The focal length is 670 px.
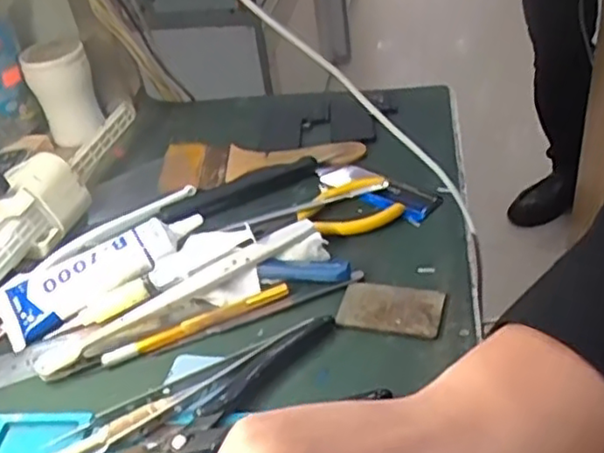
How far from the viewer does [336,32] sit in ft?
7.990

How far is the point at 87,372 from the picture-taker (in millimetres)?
392

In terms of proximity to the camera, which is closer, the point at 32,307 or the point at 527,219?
the point at 32,307

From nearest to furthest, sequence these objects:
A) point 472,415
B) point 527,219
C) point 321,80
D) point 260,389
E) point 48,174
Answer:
1. point 472,415
2. point 260,389
3. point 48,174
4. point 527,219
5. point 321,80

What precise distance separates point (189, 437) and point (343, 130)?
1.055ft

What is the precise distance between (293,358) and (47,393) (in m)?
0.141

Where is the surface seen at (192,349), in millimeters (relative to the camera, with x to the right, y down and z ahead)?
(-64, 72, 393)

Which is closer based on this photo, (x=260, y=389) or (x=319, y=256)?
(x=260, y=389)

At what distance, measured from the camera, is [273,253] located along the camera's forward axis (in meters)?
0.431

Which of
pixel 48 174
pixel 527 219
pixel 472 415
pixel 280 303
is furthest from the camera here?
pixel 527 219

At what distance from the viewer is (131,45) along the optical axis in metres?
0.579

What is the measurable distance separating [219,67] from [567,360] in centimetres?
111.6

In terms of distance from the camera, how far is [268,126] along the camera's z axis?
0.575 meters

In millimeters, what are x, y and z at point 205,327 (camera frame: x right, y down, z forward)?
(-57, 60, 400)

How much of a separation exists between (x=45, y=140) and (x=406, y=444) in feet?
1.681

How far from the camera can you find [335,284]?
1.357ft

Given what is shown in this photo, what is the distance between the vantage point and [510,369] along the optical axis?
20.6cm

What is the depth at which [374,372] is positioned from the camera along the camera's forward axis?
369mm

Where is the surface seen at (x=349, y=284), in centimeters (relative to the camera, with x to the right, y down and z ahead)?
(2.9, 3.6, 41.4)

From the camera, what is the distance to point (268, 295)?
0.416m

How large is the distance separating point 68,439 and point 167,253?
13.3cm

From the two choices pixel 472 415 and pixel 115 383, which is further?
pixel 115 383
